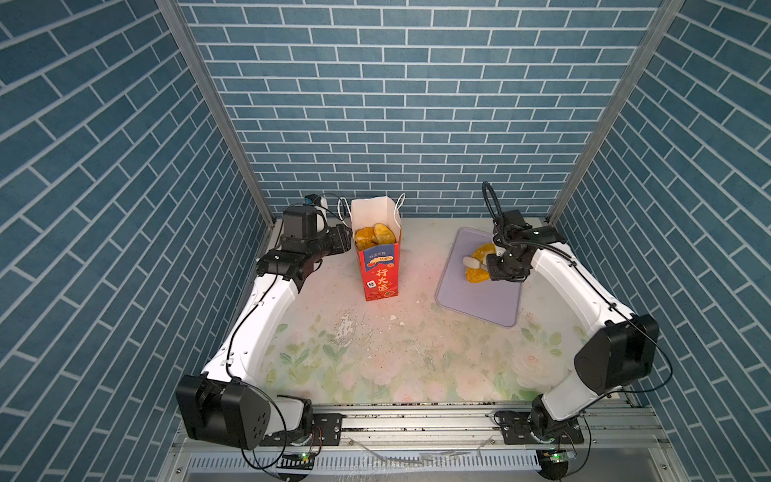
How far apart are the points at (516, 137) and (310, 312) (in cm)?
90.5
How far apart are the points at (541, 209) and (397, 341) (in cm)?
83.1
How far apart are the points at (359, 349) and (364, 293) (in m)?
0.181
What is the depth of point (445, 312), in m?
0.968
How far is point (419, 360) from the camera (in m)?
0.871
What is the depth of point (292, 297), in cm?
52.8
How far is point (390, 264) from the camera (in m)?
0.874
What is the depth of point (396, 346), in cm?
89.8
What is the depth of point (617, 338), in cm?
43.5
